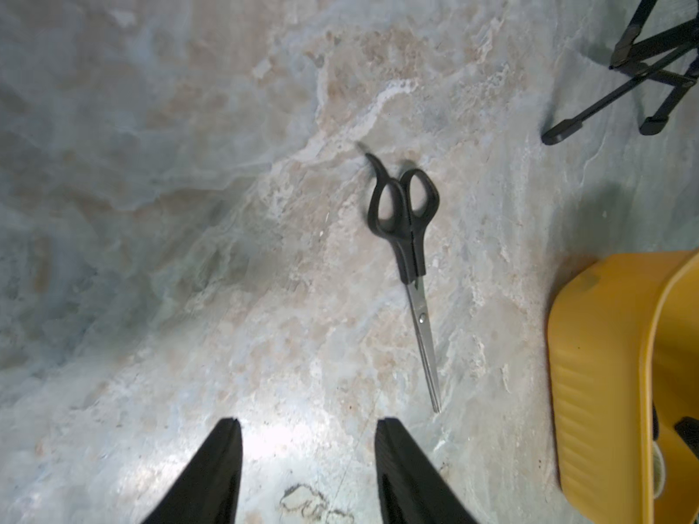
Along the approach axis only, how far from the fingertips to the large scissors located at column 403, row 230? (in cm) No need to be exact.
Still 10 cm.
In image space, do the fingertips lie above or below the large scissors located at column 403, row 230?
The fingertips appear below the large scissors located at column 403, row 230 in the photo.
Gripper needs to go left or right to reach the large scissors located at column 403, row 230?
That's right.
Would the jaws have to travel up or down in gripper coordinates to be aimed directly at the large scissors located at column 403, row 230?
Move the gripper up.
